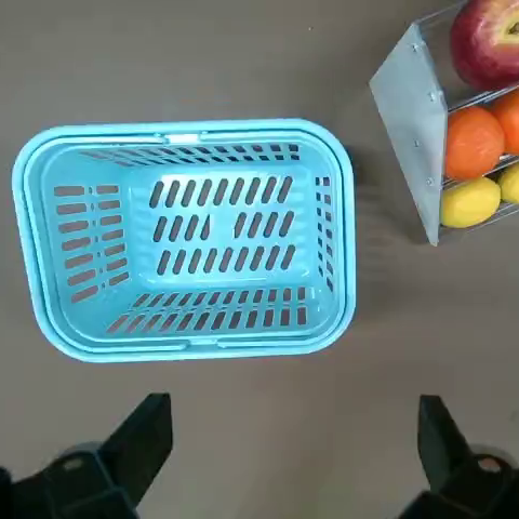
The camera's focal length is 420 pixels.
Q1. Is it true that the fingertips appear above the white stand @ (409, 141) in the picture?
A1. No.

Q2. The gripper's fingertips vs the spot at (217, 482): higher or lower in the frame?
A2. Higher.

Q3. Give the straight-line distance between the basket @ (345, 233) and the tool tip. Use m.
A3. 0.275 m.

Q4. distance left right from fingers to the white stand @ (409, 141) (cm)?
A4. 10.7 cm to the right.

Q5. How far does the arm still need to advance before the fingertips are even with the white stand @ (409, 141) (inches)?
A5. 14.2 in.

